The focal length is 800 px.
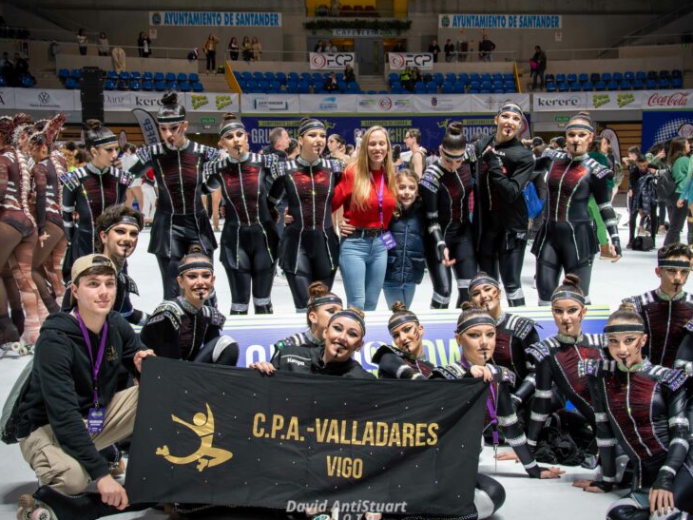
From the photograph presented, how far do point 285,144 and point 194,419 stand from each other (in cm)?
625

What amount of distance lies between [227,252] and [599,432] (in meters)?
3.25

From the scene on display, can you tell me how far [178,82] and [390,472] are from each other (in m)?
24.5

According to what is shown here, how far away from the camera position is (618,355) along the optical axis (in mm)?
3987

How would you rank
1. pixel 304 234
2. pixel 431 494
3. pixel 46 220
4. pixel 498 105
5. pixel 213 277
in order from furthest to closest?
pixel 498 105
pixel 46 220
pixel 304 234
pixel 213 277
pixel 431 494

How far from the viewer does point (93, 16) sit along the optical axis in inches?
1189

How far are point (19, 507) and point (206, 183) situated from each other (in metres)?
3.18

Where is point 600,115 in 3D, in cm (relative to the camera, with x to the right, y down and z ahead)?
(861, -490, 2719)

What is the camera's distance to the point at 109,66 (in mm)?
26373

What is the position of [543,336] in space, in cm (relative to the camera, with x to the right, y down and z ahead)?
(134, 52, 549)

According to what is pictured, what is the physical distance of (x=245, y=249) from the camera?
6.25 metres

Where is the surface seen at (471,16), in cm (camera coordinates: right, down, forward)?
(494, -965, 3172)

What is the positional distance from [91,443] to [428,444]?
60.4 inches

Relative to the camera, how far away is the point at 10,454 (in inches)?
185

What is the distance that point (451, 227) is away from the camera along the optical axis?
643 centimetres

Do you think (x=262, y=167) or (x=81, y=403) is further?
(x=262, y=167)

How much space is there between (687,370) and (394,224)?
272 centimetres

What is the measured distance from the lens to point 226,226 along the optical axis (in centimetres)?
637

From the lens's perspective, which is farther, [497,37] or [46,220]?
[497,37]

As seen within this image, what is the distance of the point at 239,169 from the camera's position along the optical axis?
6.22 metres

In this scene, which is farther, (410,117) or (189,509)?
(410,117)

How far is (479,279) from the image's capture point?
16.0 ft

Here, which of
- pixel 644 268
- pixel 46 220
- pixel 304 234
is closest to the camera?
pixel 304 234
